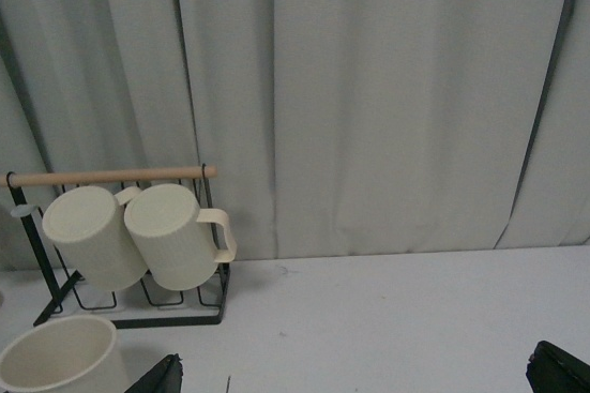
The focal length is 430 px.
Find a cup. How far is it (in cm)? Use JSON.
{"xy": [166, 221], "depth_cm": 42.5}
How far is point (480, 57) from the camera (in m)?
0.487
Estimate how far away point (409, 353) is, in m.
0.471
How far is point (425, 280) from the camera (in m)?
0.596
